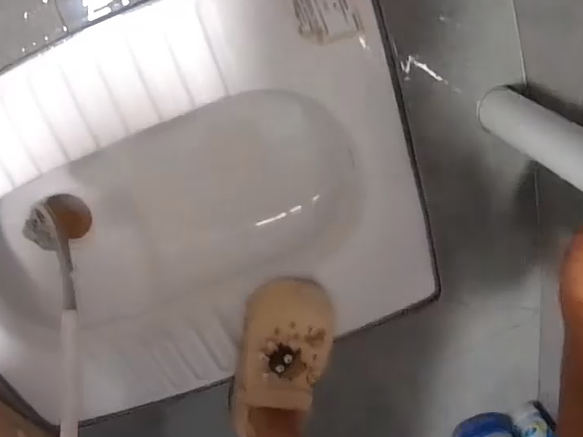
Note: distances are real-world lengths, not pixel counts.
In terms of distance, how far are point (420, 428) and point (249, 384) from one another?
34.5cm

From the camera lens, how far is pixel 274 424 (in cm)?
49.2

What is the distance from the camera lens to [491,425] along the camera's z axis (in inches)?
28.84

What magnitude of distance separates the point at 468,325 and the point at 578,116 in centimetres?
34.4

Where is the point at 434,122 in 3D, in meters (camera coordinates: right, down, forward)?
(0.148, -0.100, 0.495)

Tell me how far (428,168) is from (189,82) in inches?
10.35

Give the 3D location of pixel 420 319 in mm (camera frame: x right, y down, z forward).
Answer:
(165, 131, 619)

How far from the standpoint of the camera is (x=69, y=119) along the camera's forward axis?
0.42m

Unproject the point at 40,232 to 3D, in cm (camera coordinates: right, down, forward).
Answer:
(-23.6, 1.5, 42.5)

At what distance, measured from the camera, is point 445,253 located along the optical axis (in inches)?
22.54

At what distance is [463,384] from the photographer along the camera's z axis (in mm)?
686

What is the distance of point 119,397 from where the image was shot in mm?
597

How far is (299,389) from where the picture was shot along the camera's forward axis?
1.766ft

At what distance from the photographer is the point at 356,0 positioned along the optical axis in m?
0.42

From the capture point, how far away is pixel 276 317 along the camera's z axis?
20.66 inches
